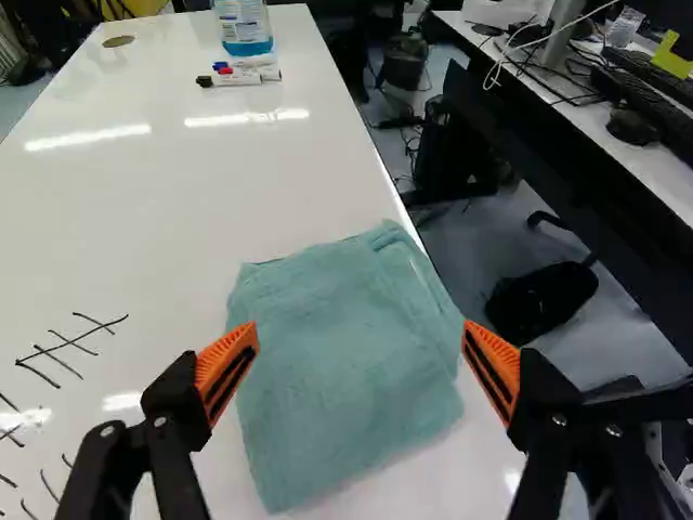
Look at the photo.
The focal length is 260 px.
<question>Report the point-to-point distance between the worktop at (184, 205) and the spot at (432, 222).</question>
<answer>Estimated: 123.1 cm.</answer>
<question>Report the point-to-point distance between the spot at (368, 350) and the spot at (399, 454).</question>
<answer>Estimated: 8.2 cm.</answer>
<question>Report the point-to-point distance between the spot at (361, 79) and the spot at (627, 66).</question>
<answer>Estimated: 189.9 cm.</answer>
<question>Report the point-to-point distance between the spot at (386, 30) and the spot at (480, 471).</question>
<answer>Estimated: 339.4 cm.</answer>
